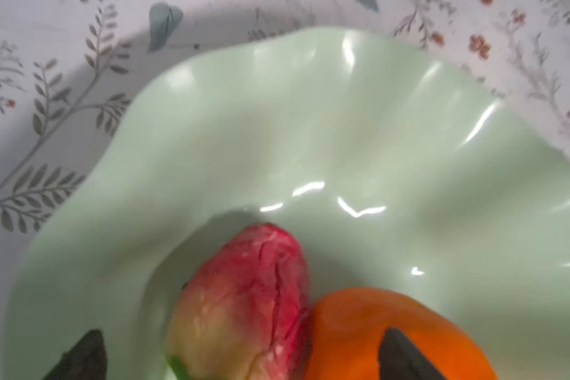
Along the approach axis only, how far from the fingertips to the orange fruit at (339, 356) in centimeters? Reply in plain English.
Still 1.7 centimeters.
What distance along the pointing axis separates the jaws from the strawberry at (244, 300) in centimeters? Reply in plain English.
The strawberry at (244, 300): 3.1 centimeters.
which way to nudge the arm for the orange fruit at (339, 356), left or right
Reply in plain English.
Right, no doubt.
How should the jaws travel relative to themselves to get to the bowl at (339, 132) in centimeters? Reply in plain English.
About 4.8 centimeters to the right, 1.3 centimeters up and 9.4 centimeters forward.
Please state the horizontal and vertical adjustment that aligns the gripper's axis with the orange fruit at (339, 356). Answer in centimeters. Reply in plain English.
To center the orange fruit at (339, 356) on the tool axis, the gripper moves 3.4 centimeters to the right and 2.7 centimeters down.
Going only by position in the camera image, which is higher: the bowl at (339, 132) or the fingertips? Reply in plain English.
In the camera image, the bowl at (339, 132) appears higher than the fingertips.
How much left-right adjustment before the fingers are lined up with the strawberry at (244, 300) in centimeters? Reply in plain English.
From here, 0.2 centimeters to the right.
